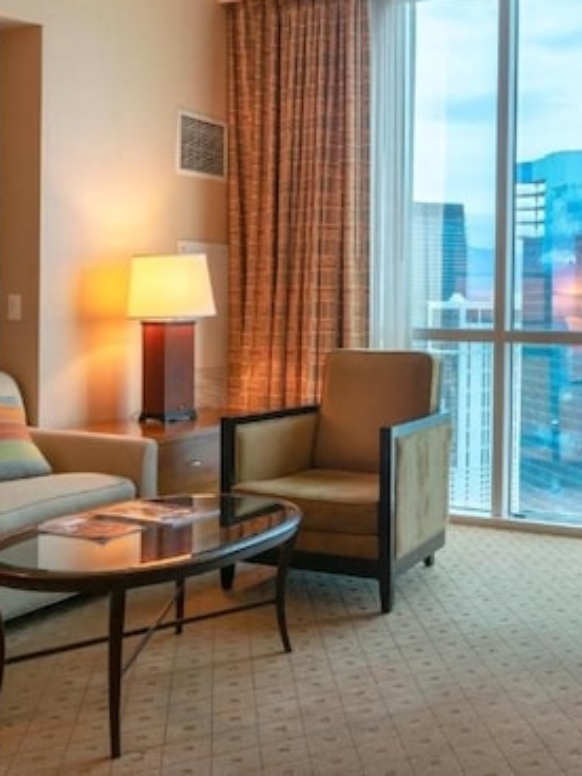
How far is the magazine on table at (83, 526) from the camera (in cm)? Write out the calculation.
Endpoints: (37, 528), (142, 528)
True span ≈ 31.3 cm
Span in the image = 142 - 37 = 105 px
Focal length ≈ 960 px
Depth = focal length · true span / span in the image = 960 · 31.3 / 105 = 286.2 cm
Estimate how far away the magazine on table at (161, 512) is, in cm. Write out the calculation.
Endpoints: (92, 512), (215, 512)
True span ≈ 39.7 cm
Span in the image = 215 - 92 = 123 px
Depth = focal length · true span / span in the image = 960 · 39.7 / 123 = 309.9 cm
